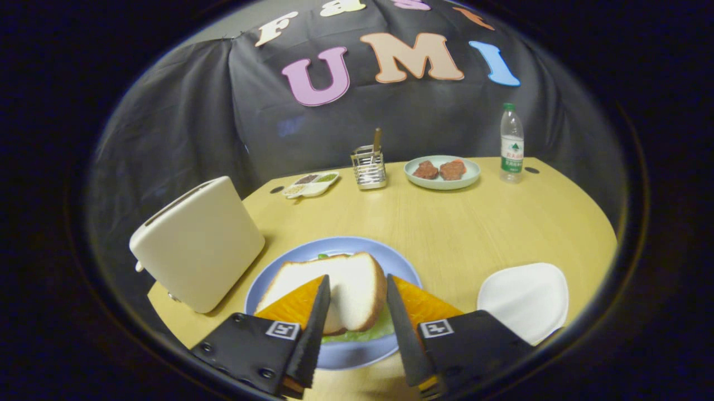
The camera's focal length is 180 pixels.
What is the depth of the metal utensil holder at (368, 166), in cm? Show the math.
Real size ≈ 8.1 cm
Edge pixels: (354, 170), (384, 164)
Apparent size = √((384 − 354)² + (170 − 164)²) = 31 px
Depth = focal length × real size / apparent size = 180 × 8.1 / 31 = 47.0 cm
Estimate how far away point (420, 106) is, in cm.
58.8
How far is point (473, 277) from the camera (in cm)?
17.8
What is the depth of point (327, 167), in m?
0.804
